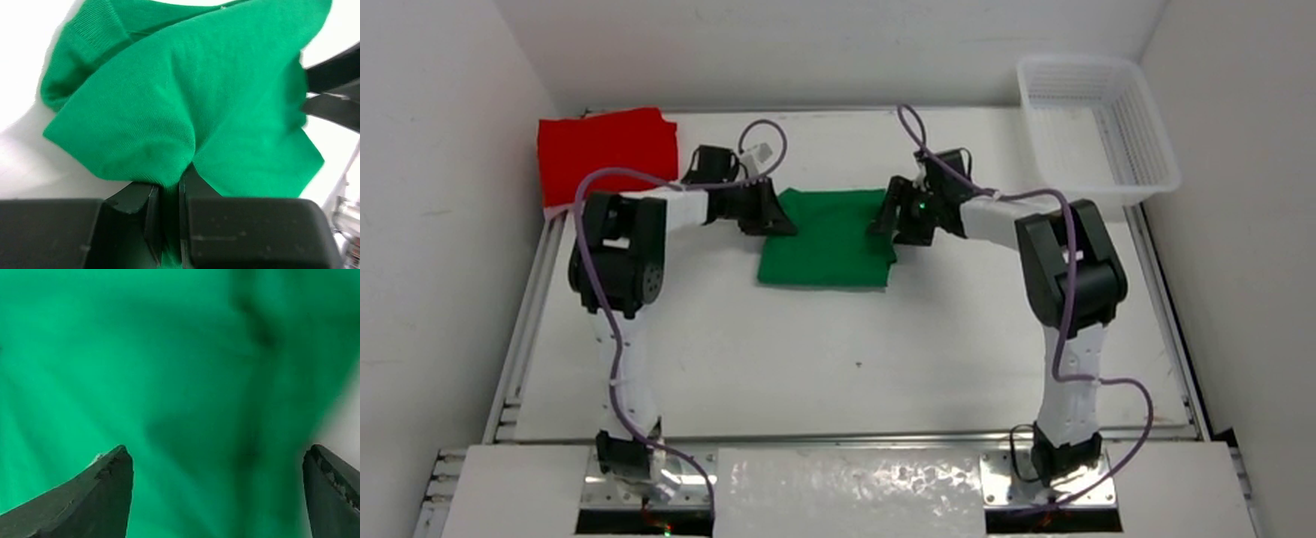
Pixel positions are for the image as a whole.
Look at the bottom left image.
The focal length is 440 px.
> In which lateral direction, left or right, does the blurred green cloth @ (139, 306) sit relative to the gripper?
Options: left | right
left
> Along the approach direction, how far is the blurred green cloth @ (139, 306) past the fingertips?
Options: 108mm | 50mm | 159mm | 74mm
50mm
